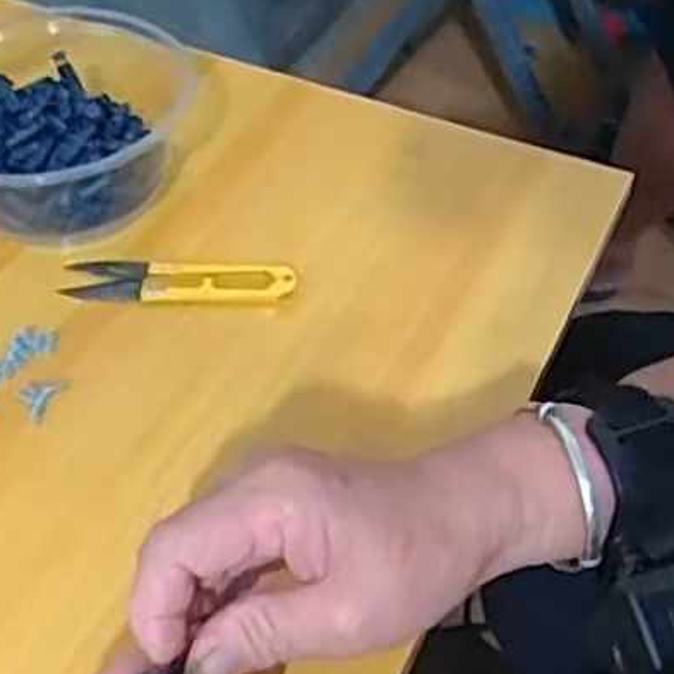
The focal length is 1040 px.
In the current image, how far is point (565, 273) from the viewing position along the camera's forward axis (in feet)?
1.551

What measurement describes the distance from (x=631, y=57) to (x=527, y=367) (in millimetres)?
919

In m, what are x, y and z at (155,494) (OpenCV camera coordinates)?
(-0.070, 0.061, 0.407)

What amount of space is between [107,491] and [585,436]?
18.6cm

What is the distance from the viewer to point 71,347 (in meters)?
0.443

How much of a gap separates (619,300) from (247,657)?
784 mm

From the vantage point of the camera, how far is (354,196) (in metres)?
0.503

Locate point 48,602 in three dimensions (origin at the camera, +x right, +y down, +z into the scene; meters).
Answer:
(-0.101, 0.094, 0.374)

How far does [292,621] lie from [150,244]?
0.765 ft

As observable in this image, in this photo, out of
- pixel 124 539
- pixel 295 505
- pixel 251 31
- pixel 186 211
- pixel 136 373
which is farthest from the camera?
pixel 251 31

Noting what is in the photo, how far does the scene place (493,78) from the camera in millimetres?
1173

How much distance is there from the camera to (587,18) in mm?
1179

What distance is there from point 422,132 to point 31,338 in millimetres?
222

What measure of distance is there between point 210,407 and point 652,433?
0.597 ft

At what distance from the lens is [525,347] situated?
17.60 inches

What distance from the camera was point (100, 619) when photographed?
36.8cm

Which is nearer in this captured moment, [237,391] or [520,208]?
[237,391]

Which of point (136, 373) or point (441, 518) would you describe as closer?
point (441, 518)

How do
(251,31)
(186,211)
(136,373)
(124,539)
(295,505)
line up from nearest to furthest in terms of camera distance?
(295,505)
(124,539)
(136,373)
(186,211)
(251,31)

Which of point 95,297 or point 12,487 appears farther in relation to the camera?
point 95,297

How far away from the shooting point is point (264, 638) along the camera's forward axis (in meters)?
0.297

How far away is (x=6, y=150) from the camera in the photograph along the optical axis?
48.5cm

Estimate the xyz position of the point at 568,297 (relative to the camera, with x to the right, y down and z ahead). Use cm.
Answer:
(10.4, -1.8, 46.2)
